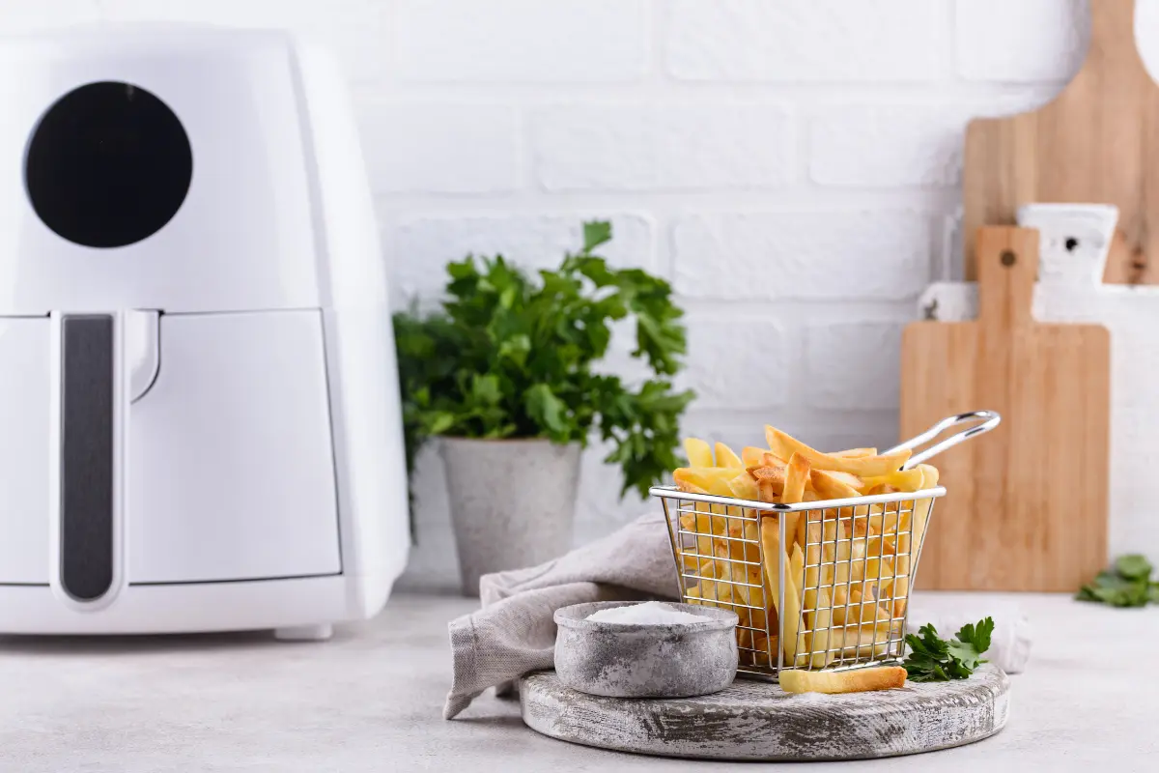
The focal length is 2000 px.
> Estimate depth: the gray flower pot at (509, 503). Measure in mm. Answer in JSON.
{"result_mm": 1191}
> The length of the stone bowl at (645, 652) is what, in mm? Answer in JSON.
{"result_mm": 76}
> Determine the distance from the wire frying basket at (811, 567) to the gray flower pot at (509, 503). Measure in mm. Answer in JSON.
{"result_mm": 350}
